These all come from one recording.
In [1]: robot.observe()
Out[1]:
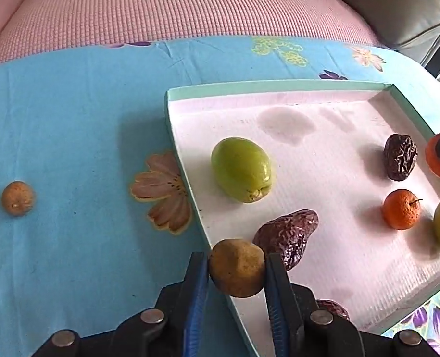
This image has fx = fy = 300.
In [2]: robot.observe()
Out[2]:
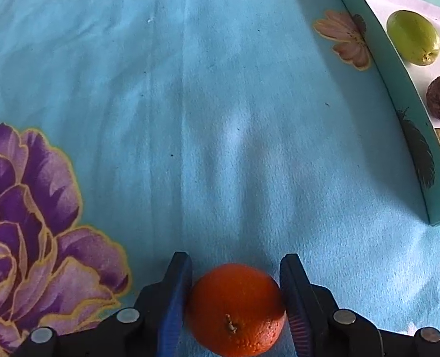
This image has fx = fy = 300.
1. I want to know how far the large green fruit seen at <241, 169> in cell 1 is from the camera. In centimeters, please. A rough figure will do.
19cm
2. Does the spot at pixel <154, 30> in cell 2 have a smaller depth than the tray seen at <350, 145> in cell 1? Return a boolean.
true
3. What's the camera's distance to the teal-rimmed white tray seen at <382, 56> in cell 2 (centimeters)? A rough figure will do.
17cm
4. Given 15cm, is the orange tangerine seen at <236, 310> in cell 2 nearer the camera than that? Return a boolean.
true
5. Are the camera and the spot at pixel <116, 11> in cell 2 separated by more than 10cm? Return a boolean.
true
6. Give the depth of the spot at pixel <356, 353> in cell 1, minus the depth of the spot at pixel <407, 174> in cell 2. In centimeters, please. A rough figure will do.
-9cm
